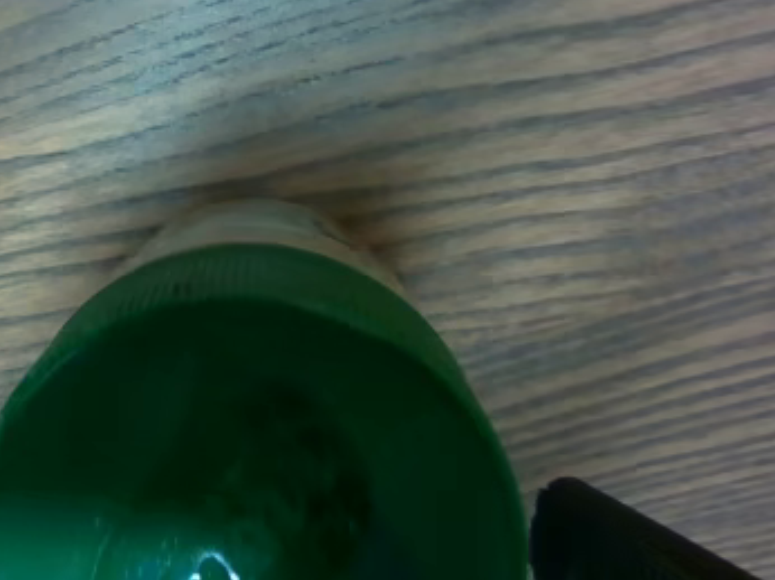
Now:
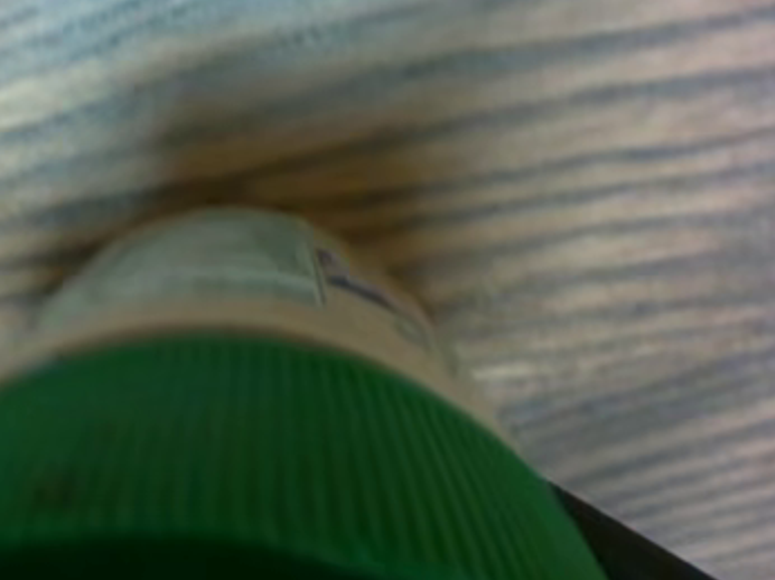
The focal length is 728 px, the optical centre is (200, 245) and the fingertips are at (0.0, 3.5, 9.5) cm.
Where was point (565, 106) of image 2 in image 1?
[495, 131]
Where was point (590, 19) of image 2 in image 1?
[511, 70]
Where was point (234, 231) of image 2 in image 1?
[261, 208]
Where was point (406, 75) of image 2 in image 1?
[381, 108]
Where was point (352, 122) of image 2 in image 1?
[343, 140]
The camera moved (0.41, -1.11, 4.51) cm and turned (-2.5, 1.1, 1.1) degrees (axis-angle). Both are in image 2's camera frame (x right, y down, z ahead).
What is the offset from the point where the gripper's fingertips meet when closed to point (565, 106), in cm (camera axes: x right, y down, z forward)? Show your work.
In image 1: (495, 131)
Lens distortion: small
Without the rotation = (495, 131) rotated by (2.5, -1.1, -1.1) degrees = (479, 94)
Shift in x = 479 - 565 = -86 px
Pixels from centre = 479 - 200 = 279 px
Depth = (focal length · move right - pixels from centre · move ahead) / shift = (728 · 0.41 - 279 · 4.51) / (-86) = (298.48 - 1258.29) / (-86) = -959.81 / (-86) = 11.2 cm
Right of the camera = (x - centre x) · depth / focal length = (565 - 200) · 11.2 / 728 = 5.6 cm
Down from the camera = (y - centre y) · depth / focal length = (106 - 245) · 11.2 / 728 = -2.1 cm
From the fingertips = (right, down, depth) - fingertips = (5.6, -2.1, 11.2) - (0.0, 3.5, 9.5) = (5.6, -5.6, 1.7) cm
Between the fingers? no
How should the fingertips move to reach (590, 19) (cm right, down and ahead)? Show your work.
In image 1: (511, 70)
Lens distortion: small
Without the rotation = (511, 70) rotated by (2.5, -1.1, -1.1) degrees = (494, 32)
Shift in x = 494 - 590 = -96 px
Pixels from centre = 494 - 200 = 294 px
Depth = (focal length · move right - pixels from centre · move ahead) / shift = (728 · 0.41 - 294 · 4.51) / (-96) = (298.48 - 1325.94) / (-96) = -1027.46 / (-96) = 10.7 cm
Right of the camera = (x - centre x) · depth / focal length = (590 - 200) · 10.7 / 728 = 5.7 cm
Down from the camera = (y - centre y) · depth / focal length = (19 - 245) · 10.7 / 728 = -3.3 cm
From the fingertips = (right, down, depth) - fingertips = (5.7, -3.3, 10.7) - (0.0, 3.5, 9.5) = (5.7, -6.8, 1.2) cm
Between the fingers? no
